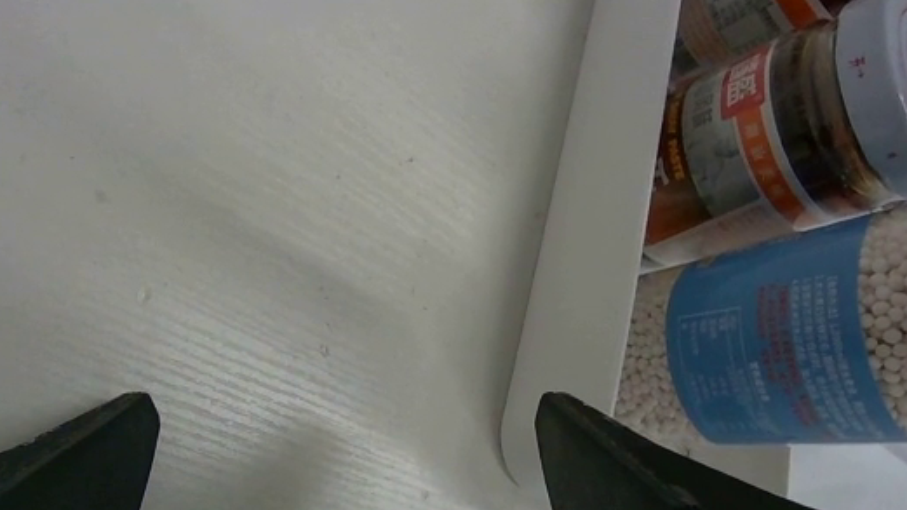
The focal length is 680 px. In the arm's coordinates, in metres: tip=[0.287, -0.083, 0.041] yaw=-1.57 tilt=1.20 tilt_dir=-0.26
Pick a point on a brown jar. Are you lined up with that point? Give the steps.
Brown jar: pixel (796, 115)
Where the gripper would land if it went straight down: (283, 421)
Error right in the image ≈ 0.119 m
Error up in the image ≈ 0.088 m
Image right, in the arm's axes = (cos(yaw), sin(yaw)) = (cos(-1.57), sin(-1.57)) = (0.001, -1.000)
Image up, in the arm's axes = (-sin(yaw), cos(yaw)) = (1.000, 0.001)
Move = error right × image right + error up × image up = 0.119 × (0.001, -1.000) + 0.088 × (1.000, 0.001) = (0.088, -0.119) m
Goal = tip + move = (0.287, -0.083) + (0.088, -0.119) = (0.375, -0.202) m
Length of the move = √(0.088² + (-0.119)²) = 0.148 m
Lined up (within 0.02 m)? 0.148 ≥ 0.02, so no
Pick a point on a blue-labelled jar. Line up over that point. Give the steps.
Blue-labelled jar: pixel (796, 333)
Where the gripper would land if it went straight down: (283, 421)
Error right in the image ≈ 0.099 m
Error up in the image ≈ 0.021 m
Image right, in the arm's axes = (cos(yaw), sin(yaw)) = (cos(-1.57), sin(-1.57)) = (0.001, -1.000)
Image up, in the arm's axes = (-sin(yaw), cos(yaw)) = (1.000, 0.001)
Move = error right × image right + error up × image up = 0.099 × (0.001, -1.000) + 0.021 × (1.000, 0.001) = (0.021, -0.099) m
Goal = tip + move = (0.287, -0.083) + (0.021, -0.099) = (0.308, -0.182) m
Length of the move = √(0.021² + (-0.099)²) = 0.101 m
Lined up already (within 0.02 m)? 0.101 ≥ 0.02, so no
